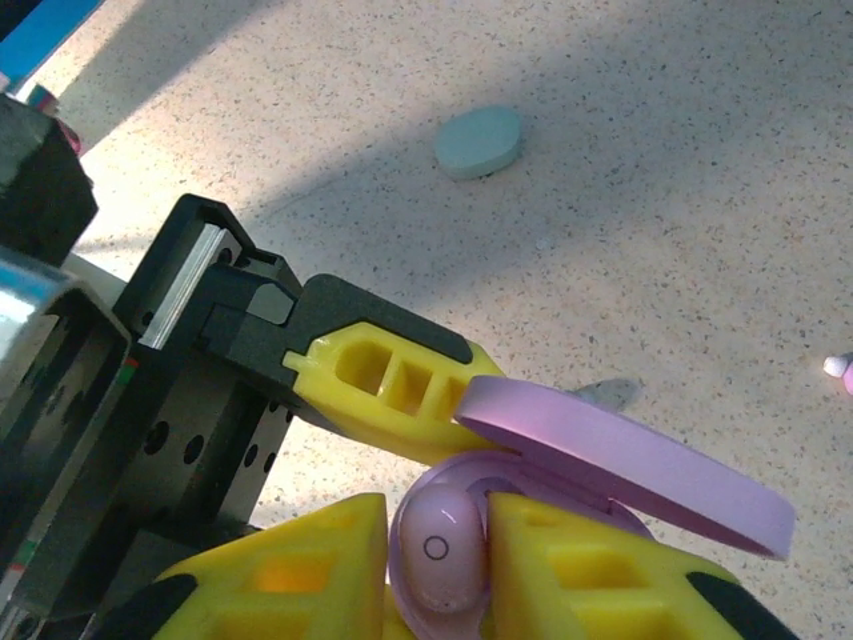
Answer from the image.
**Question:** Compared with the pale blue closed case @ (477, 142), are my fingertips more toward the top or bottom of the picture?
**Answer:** The fingertips are nearer the bottom of the picture than the pale blue closed case @ (477, 142).

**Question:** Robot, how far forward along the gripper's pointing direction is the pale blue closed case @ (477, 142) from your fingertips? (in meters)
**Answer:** 0.302 m in the pointing direction.

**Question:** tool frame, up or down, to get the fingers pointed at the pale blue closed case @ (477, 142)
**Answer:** To aim directly at the pale blue closed case @ (477, 142), the end effector must shift, in its own frame, up.

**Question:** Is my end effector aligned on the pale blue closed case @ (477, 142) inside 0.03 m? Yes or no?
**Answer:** no

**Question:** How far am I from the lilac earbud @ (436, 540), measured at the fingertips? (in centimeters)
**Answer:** The fingertips are 0.5 cm from the lilac earbud @ (436, 540).

